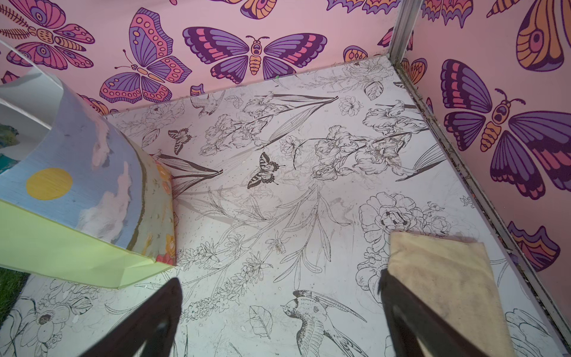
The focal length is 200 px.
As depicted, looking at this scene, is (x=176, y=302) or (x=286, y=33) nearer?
(x=176, y=302)

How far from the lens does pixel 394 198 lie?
36.7cm

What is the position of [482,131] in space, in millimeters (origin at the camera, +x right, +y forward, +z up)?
(374, 370, 74)

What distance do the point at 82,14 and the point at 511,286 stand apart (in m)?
0.947

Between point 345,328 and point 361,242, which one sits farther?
point 361,242

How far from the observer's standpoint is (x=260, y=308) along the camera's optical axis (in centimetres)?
31.7

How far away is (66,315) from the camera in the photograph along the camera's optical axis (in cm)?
36.1

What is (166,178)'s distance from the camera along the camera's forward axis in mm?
431

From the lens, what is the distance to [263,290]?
32.9 cm

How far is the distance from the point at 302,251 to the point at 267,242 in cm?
6.6

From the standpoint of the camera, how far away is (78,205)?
21.3 centimetres

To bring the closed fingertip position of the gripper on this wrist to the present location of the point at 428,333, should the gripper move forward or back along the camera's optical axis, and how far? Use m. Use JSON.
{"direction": "back", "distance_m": 0.029}

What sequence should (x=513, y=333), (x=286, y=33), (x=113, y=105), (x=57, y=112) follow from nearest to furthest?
1. (x=57, y=112)
2. (x=513, y=333)
3. (x=286, y=33)
4. (x=113, y=105)

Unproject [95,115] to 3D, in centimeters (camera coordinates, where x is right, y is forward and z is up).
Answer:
(-23.7, 25.7, 7.0)

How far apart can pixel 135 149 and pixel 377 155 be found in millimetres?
446

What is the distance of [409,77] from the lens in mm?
568

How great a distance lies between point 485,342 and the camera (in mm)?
253

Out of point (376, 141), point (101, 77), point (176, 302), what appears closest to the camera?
point (176, 302)

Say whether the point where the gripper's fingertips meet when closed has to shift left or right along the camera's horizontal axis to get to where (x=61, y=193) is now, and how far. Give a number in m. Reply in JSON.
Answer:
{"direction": "left", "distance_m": 0.214}

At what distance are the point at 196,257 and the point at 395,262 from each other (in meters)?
0.340

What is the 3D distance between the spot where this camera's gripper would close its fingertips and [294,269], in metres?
0.261

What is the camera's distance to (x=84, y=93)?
0.614 meters

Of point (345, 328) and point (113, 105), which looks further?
point (113, 105)

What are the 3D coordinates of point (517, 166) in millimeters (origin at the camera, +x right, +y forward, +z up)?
(379, 321, 12)

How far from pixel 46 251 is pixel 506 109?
26.33 inches

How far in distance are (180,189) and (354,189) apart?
376mm

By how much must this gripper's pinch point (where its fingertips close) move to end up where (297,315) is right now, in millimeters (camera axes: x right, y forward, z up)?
(26, 209, -148)
